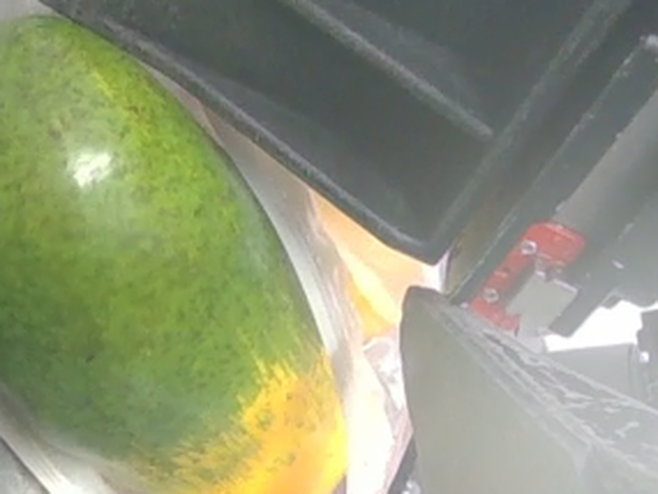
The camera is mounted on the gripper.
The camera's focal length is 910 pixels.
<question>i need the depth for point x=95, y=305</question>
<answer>Somewhere near 13.2 centimeters.</answer>
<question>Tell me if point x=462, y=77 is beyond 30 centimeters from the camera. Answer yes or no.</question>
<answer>no</answer>
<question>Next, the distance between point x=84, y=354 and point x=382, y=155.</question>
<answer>About 5.5 centimeters, straight-line.</answer>
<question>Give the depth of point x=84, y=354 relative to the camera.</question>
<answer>It's roughly 13.5 centimeters from the lens.</answer>
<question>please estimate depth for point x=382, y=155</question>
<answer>Roughly 14.4 centimeters.</answer>
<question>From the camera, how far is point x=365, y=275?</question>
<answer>18.8 centimeters from the camera.</answer>
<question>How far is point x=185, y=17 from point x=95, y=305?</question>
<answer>About 4.7 centimeters, straight-line.</answer>
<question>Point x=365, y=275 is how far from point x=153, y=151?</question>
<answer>Looks like 6.5 centimeters.</answer>
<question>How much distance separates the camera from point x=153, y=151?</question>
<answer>I'd estimate 13.6 centimeters.</answer>
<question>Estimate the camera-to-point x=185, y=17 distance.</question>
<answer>Looks like 14.0 centimeters.</answer>
